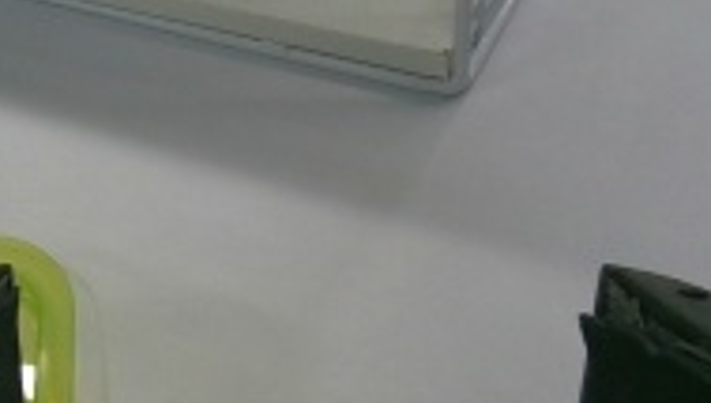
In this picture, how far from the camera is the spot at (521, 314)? Around 20 cm.
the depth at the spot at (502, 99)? 24 cm, roughly.
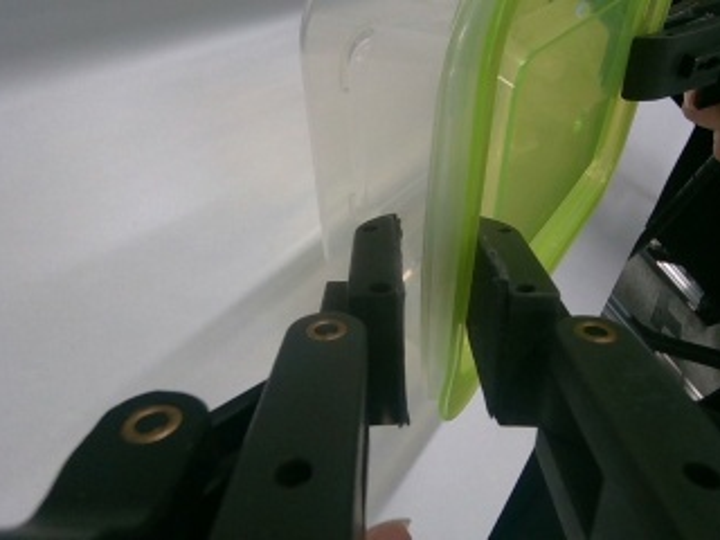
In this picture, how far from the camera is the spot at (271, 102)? Around 22 cm.
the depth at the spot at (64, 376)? 14 cm, roughly.
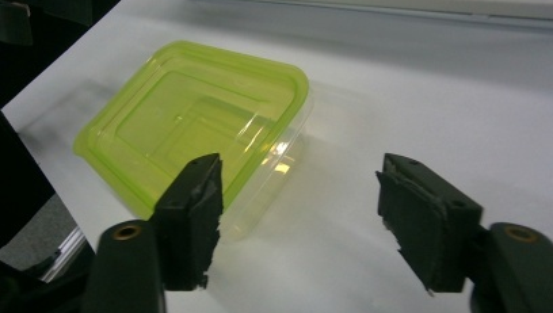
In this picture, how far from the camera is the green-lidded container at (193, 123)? Around 22 cm.
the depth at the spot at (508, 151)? 15 cm, roughly.
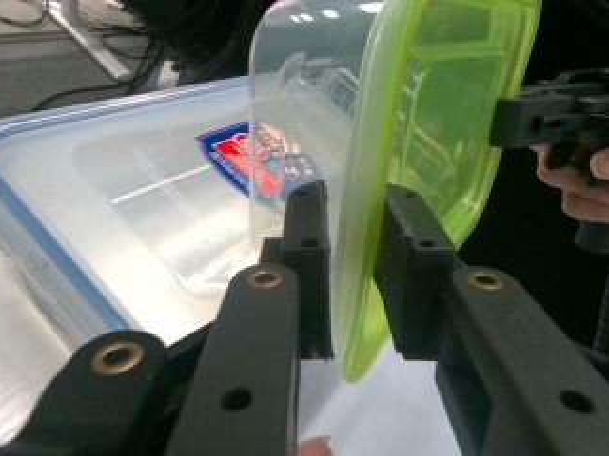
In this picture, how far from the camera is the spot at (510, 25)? Around 17 cm.
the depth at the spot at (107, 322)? 12 cm, roughly.
